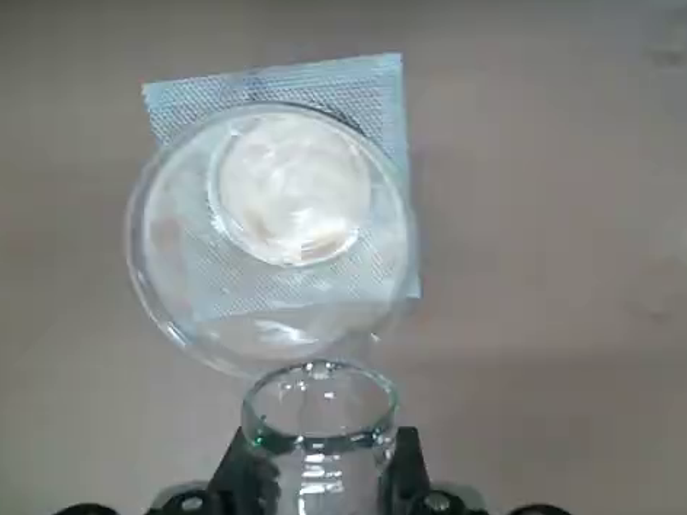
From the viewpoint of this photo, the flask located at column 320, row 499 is 12.5 cm away.
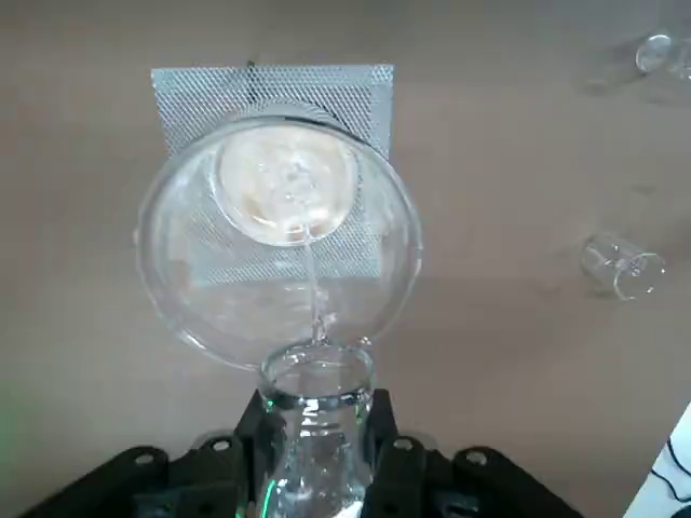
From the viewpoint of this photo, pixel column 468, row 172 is 39.1 cm away.
